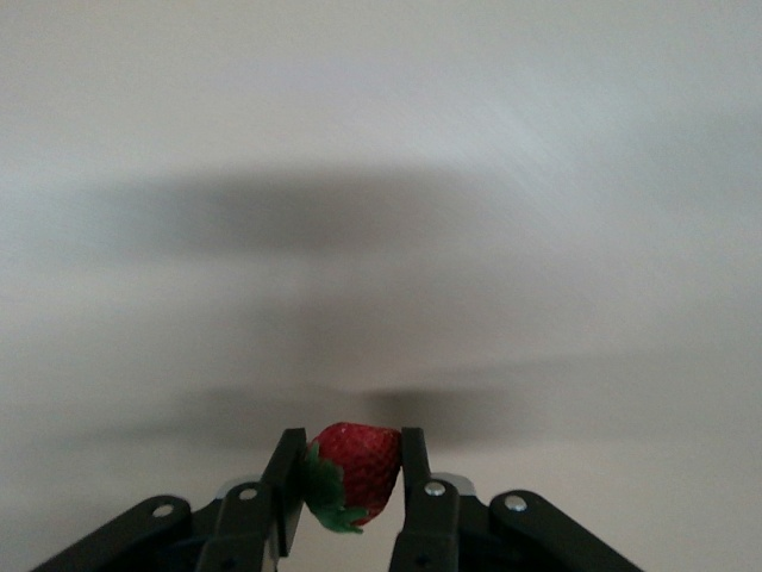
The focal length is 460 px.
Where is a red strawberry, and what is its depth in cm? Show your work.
Location: (350, 467)
Edges: (351, 423), (351, 530)
Size in the image = 530 - 423 = 107 px
True size ~ 3.2 cm
Depth = focal length * true size / size in the image = 460 * 3.2 / 107 = 13.8 cm
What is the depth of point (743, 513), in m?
0.188
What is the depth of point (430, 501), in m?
0.113
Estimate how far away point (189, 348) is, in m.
0.185
